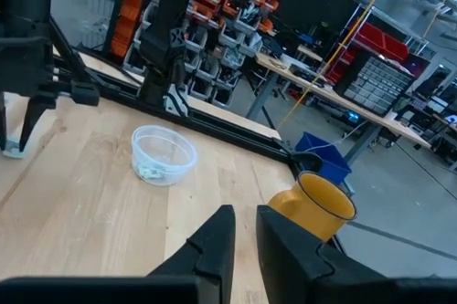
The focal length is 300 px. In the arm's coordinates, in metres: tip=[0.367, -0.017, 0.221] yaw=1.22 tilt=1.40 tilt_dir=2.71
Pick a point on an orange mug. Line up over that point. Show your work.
Orange mug: at (316, 205)
Where the gripper would land: below the picture
Gap right in the picture ≈ 0.213 m
Gap up in the picture ≈ 0.262 m
Picture right, in the arm's axes = (cos(yaw), sin(yaw)) = (cos(1.22), sin(1.22)) = (0.344, 0.939)
Picture up, in the arm's axes = (-sin(yaw), cos(yaw)) = (-0.939, 0.344)
Move = gap right · picture right + gap up · picture up = 0.213 · (0.344, 0.939) + 0.262 · (-0.939, 0.344) = (-0.173, 0.290) m
Target = tip + move = (0.367, -0.017) + (-0.173, 0.290) = (0.194, 0.273) m
Length of the move = √((-0.173)² + 0.290²) = 0.338 m
Lined up already (within 0.02 m)? 0.338 ≥ 0.02, so no
